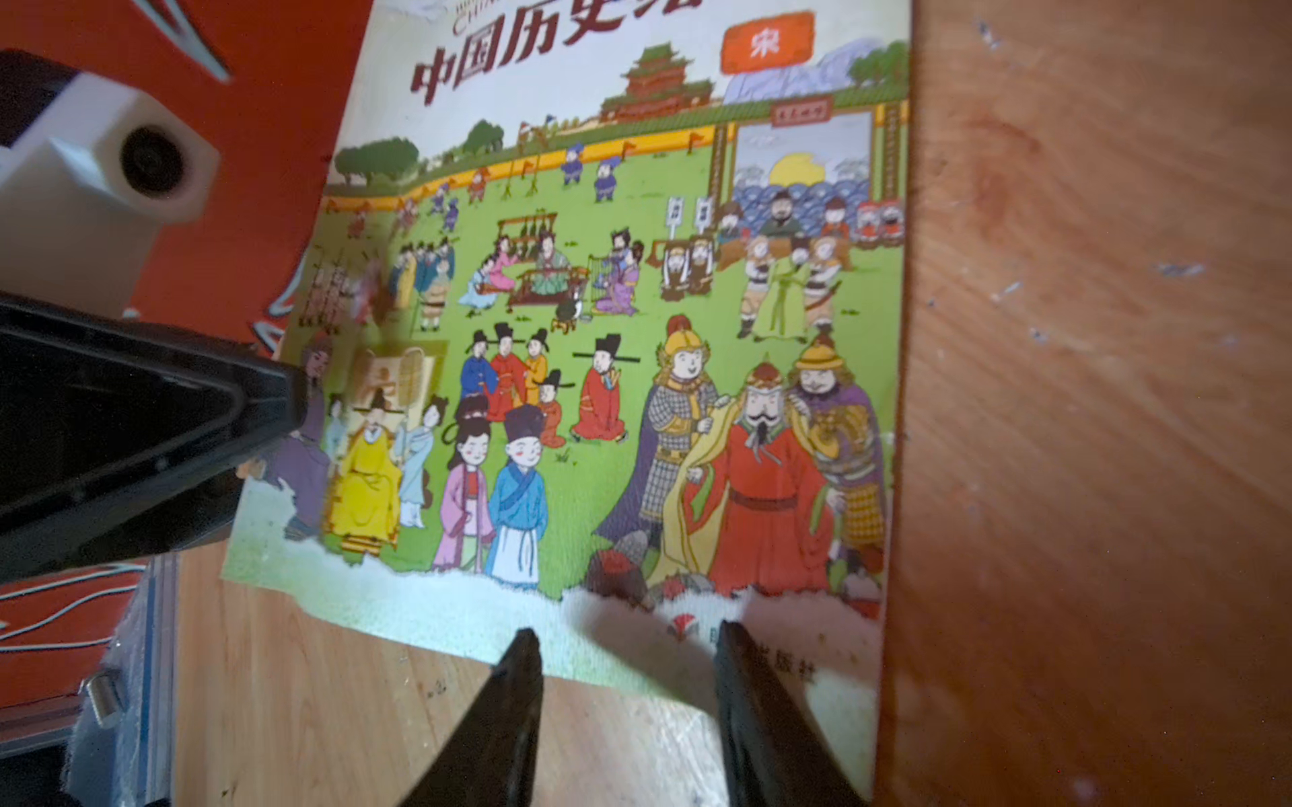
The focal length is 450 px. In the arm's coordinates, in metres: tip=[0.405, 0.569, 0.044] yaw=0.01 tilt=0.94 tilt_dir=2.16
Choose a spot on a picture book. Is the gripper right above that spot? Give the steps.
Picture book: pixel (594, 331)
Spot straight below the gripper: (653, 640)
Error right in the picture ≈ -0.014 m
Error up in the picture ≈ 0.072 m
Picture right, in the arm's axes = (cos(yaw), sin(yaw)) = (cos(0.01), sin(0.01)) = (1.000, 0.010)
Picture up, in the arm's axes = (-sin(yaw), cos(yaw)) = (-0.010, 1.000)
Move = error right · picture right + error up · picture up = -0.014 · (1.000, 0.010) + 0.072 · (-0.010, 1.000) = (-0.015, 0.072) m
Target = tip + move = (0.405, 0.569) + (-0.015, 0.072) = (0.390, 0.641) m
Length of the move = √((-0.015)² + 0.072²) = 0.074 m
Lined up (within 0.02 m)? 0.074 ≥ 0.02, so no
